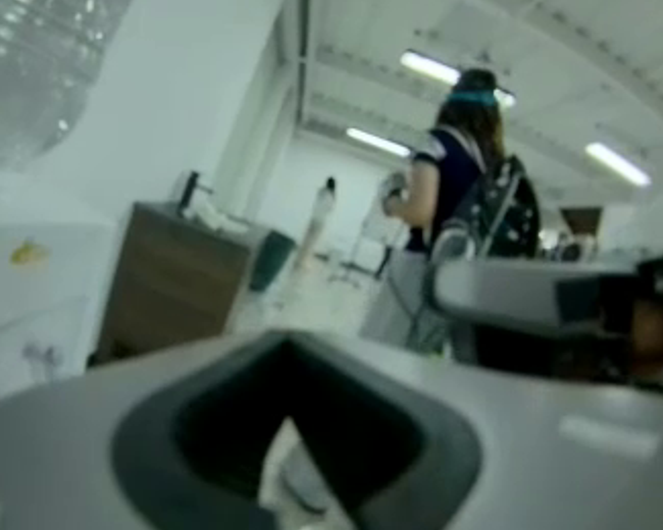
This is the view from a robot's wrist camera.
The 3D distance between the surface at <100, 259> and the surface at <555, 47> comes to 2.92 m.
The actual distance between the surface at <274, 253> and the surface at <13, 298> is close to 2.77 m.
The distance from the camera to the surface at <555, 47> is 1.73 m.
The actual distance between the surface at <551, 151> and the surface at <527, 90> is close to 1.39 m.
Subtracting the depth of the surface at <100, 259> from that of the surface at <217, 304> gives 0.75 m.
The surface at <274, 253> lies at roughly 2.97 m from the camera.
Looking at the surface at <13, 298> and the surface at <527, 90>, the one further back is the surface at <527, 90>.
